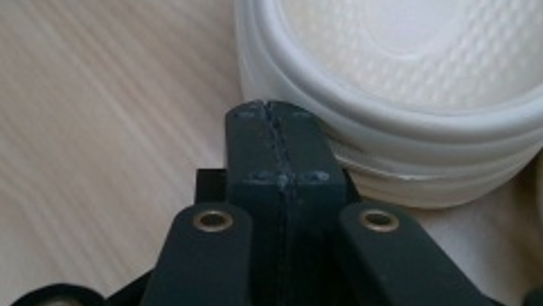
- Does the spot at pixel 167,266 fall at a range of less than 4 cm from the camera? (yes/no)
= no
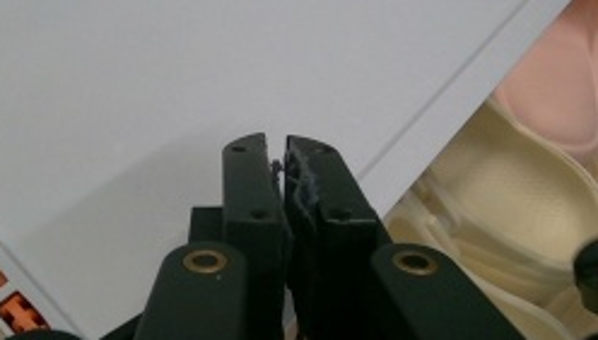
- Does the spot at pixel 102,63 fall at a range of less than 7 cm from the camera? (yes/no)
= no
